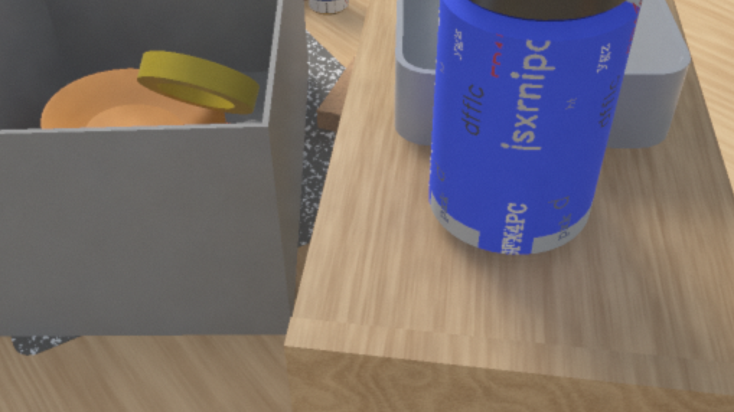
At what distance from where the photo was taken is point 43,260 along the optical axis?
603 mm

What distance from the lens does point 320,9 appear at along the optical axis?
41.39 inches

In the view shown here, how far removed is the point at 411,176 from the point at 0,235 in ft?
1.120

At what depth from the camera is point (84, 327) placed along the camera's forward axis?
2.169 feet

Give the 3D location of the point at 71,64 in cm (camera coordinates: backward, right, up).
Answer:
(-94.1, -36.0, 17.3)

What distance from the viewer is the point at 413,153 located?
1.450 ft

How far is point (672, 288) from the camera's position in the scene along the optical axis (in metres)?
0.370

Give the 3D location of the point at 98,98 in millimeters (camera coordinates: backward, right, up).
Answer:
(-810, -280, 112)

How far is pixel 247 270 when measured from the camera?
0.615m

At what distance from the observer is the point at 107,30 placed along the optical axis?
2.993 feet

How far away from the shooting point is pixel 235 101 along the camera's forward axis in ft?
2.389

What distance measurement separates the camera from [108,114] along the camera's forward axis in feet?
2.634

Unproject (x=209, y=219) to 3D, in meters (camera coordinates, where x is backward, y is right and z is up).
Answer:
(-0.577, -0.116, -0.010)

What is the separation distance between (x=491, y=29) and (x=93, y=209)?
0.367 meters
